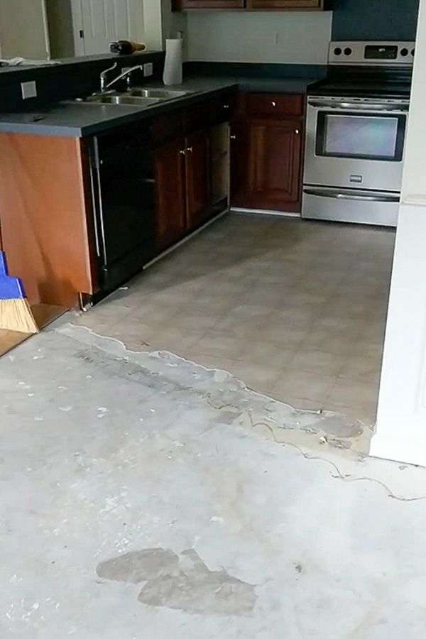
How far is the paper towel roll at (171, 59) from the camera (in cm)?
458.2
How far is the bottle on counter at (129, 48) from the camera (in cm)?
439.5
